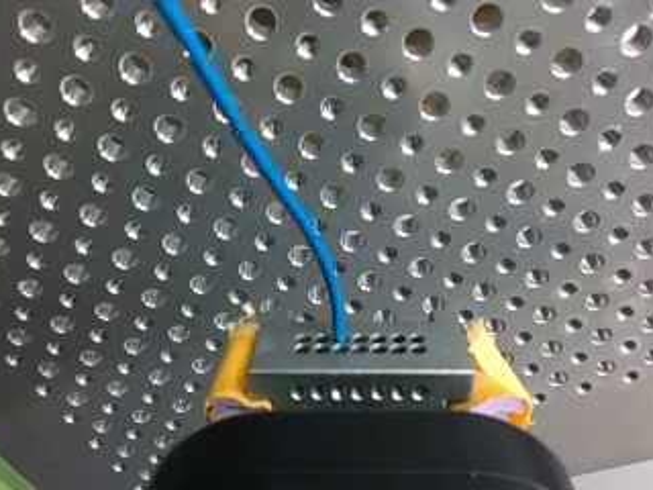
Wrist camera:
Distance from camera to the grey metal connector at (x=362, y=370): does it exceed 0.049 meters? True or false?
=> true
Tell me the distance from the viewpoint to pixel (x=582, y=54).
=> 0.181 meters
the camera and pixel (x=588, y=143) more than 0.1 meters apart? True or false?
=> true
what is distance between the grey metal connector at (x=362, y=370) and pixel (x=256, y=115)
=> 0.108 meters
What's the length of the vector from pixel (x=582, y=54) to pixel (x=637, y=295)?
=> 0.104 meters
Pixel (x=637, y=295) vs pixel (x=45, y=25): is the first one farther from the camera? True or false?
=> true
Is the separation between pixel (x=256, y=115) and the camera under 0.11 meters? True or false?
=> false
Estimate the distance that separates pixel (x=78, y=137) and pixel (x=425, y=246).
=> 0.121 meters
